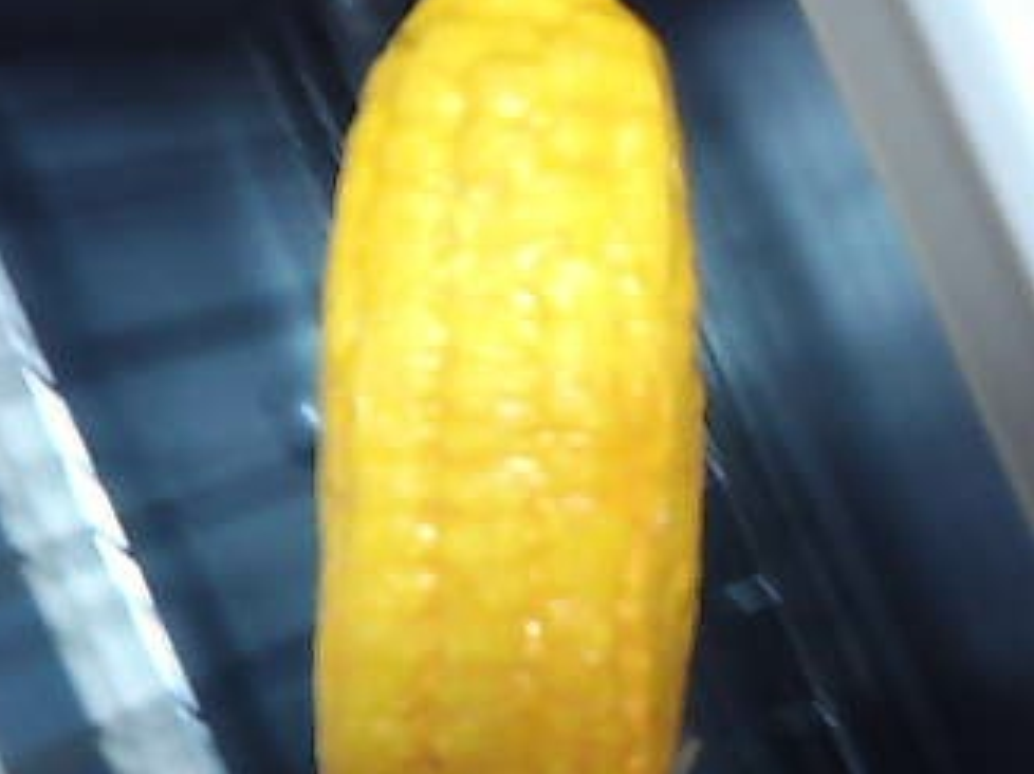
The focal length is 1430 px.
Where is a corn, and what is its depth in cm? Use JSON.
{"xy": [512, 477], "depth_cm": 11.1}
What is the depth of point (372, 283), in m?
0.113
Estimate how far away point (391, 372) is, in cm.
11.2
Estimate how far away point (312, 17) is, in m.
0.294
